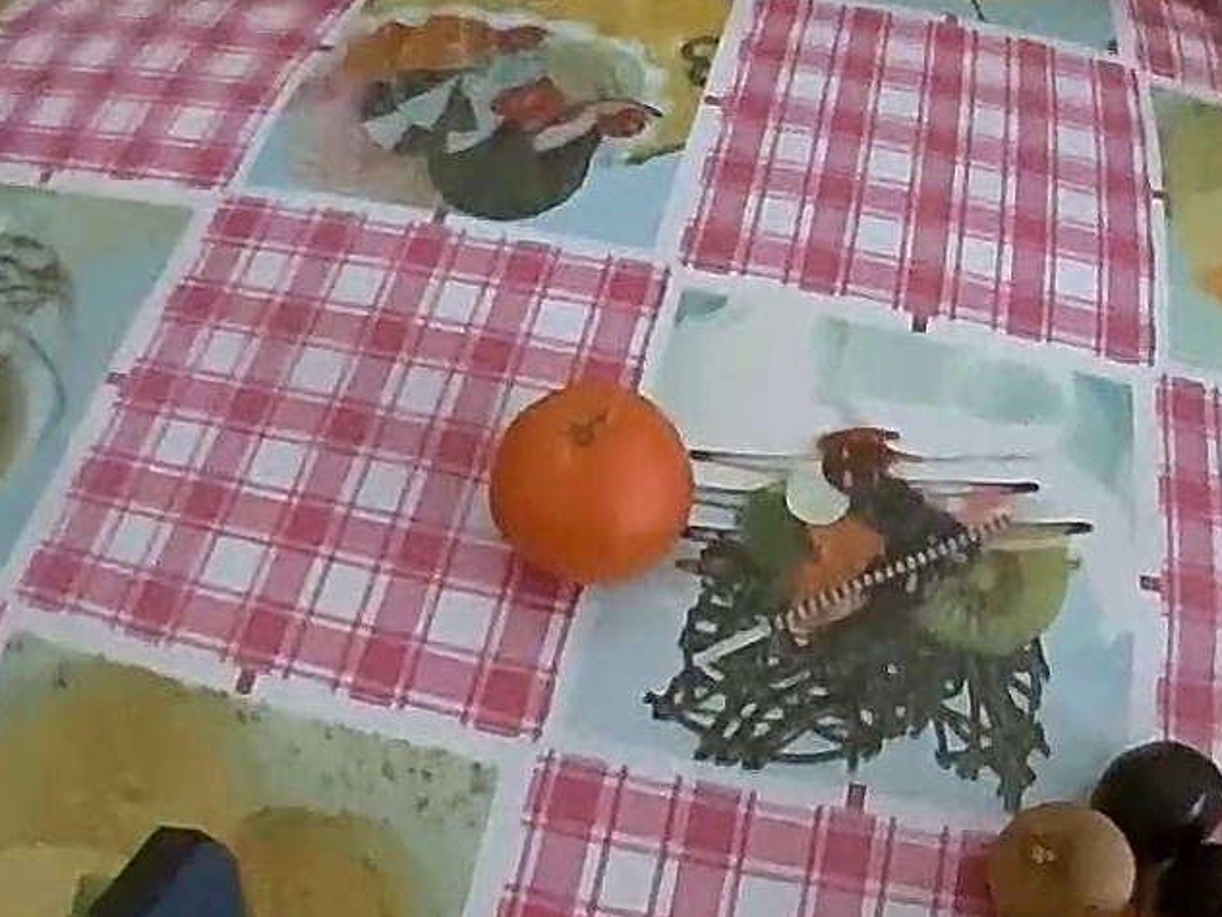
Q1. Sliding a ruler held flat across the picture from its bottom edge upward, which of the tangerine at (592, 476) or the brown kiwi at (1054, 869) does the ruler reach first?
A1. the brown kiwi

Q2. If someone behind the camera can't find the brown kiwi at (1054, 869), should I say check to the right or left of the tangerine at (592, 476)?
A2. right

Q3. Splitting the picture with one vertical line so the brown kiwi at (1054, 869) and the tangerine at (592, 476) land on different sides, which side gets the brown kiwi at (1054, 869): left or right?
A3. right

